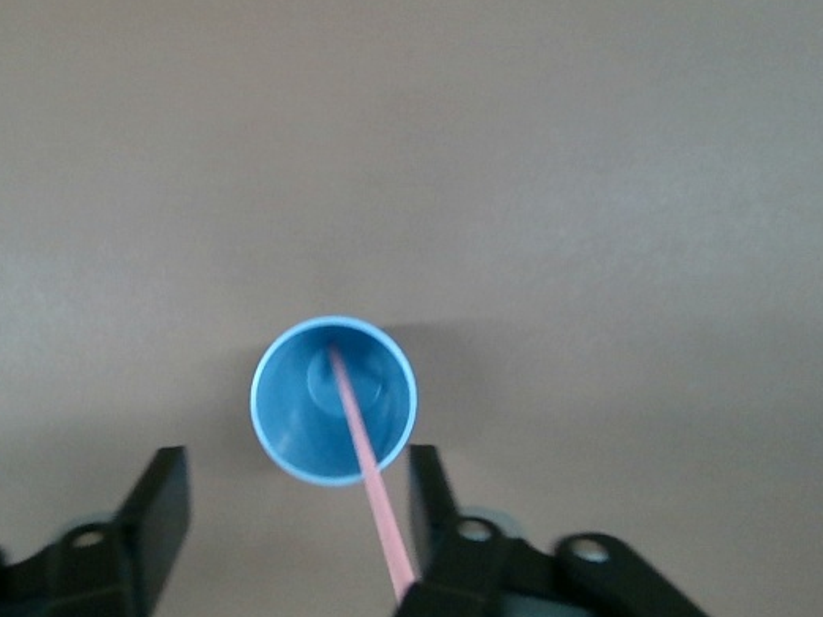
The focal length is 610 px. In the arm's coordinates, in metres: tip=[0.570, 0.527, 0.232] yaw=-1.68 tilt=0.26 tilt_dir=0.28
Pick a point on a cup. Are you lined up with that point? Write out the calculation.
Cup: at (302, 414)
Spot straight below the gripper: (347, 397)
Gap right in the image ≈ -0.027 m
Gap up in the image ≈ -0.011 m
Image right, in the arm's axes = (cos(yaw), sin(yaw)) = (cos(-1.68), sin(-1.68)) = (-0.109, -0.994)
Image up, in the arm's axes = (-sin(yaw), cos(yaw)) = (0.994, -0.109)
Move = gap right × image right + gap up × image up = -0.027 × (-0.109, -0.994) + (-0.011) × (0.994, -0.109) = (-0.008, 0.028) m
New position = tip + move = (0.570, 0.527) + (-0.008, 0.028) = (0.562, 0.555) m
Distance to move = √((-0.008)² + 0.028²) = 0.029 m
Lined up (within 0.02 m)? 0.029 ≥ 0.02, so no
